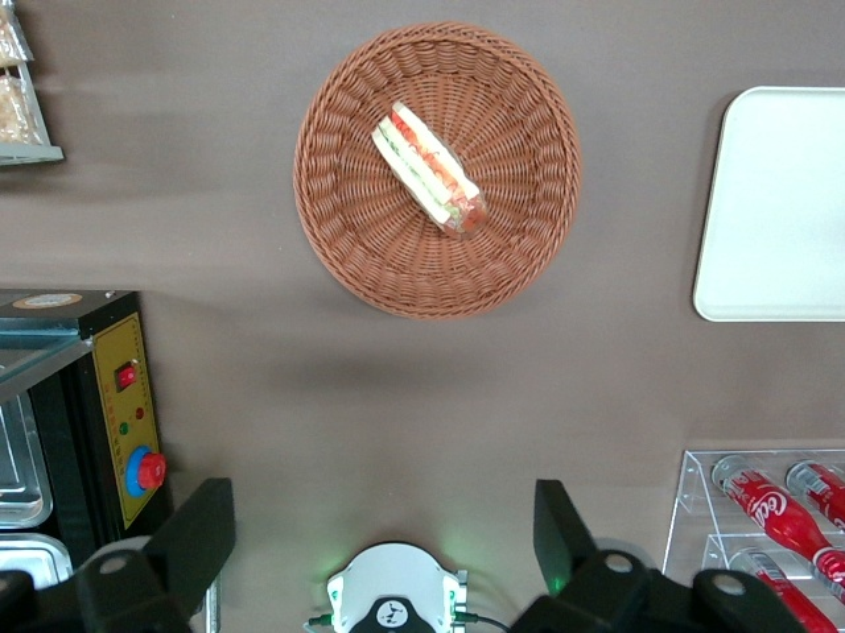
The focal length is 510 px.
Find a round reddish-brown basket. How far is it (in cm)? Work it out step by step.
Position in the image: (528, 238)
Opposite edges: (293, 170), (580, 170)
Apparent size = 580 - 293 = 287 px
Physical size ≈ 29.2 cm
Depth = focal length × physical size / apparent size = 510 × 29.2 / 287 = 51.9 cm
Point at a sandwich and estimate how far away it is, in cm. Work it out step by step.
Position in the image: (425, 170)
Opposite edges: (406, 187), (451, 152)
Apparent size = √((451 - 406)² + (187 - 152)²) = 57 px
Physical size ≈ 5.2 cm
Depth = focal length × physical size / apparent size = 510 × 5.2 / 57 = 46.5 cm
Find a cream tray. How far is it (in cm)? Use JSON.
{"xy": [779, 212], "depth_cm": 59.9}
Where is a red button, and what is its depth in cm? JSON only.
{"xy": [127, 376], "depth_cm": 57.1}
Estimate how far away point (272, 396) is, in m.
0.649
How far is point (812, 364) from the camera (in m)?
0.661
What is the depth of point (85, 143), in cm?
55.2
